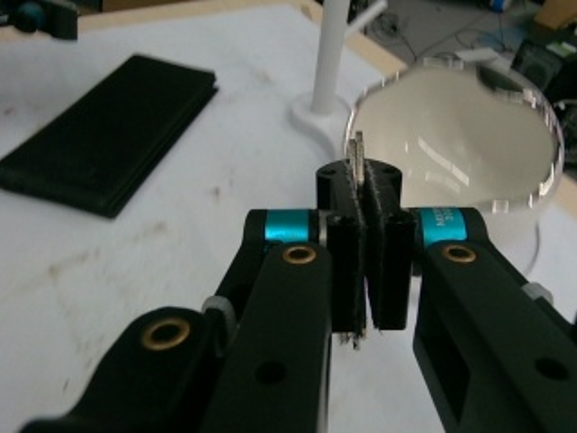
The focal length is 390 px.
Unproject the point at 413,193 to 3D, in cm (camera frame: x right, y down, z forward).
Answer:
(9.0, -1.6, 27.5)

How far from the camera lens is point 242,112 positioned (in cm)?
38.6

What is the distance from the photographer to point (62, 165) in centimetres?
30.1

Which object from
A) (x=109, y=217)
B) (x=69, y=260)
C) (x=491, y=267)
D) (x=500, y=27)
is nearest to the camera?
(x=491, y=267)

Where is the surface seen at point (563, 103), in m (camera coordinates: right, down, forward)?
(1.000, -0.411, 1.332)

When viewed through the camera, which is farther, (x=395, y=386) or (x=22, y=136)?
(x=22, y=136)

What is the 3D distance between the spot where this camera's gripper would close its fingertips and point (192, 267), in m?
0.178

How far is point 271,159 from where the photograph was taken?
0.341 m

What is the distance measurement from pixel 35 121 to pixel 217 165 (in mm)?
167

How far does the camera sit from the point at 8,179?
0.295 m

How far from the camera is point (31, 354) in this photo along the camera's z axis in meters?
0.227

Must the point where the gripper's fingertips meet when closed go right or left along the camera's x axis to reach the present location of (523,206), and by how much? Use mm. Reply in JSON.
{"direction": "right", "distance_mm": 105}

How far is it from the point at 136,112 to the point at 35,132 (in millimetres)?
86

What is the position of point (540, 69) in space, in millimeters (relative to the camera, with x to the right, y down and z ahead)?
(858, -503, 1257)

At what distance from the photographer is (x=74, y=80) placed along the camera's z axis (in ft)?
1.328

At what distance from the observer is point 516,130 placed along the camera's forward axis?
0.234 metres

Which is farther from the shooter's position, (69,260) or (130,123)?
(130,123)

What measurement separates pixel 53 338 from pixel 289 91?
0.991 ft

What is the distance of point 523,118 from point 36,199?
337mm

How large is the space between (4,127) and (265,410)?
1.316 ft

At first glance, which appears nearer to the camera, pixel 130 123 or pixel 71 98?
pixel 130 123

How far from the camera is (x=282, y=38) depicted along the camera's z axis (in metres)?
0.495

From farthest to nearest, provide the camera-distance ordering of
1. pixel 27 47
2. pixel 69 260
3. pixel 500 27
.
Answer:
pixel 500 27 > pixel 27 47 > pixel 69 260

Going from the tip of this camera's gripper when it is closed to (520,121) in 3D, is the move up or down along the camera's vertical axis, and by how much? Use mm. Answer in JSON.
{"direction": "up", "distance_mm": 65}

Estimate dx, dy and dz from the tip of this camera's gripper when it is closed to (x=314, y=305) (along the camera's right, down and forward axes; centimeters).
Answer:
(-1.5, 0.7, -5.1)

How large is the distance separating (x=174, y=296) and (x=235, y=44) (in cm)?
34.3

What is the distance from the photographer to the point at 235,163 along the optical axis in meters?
0.337
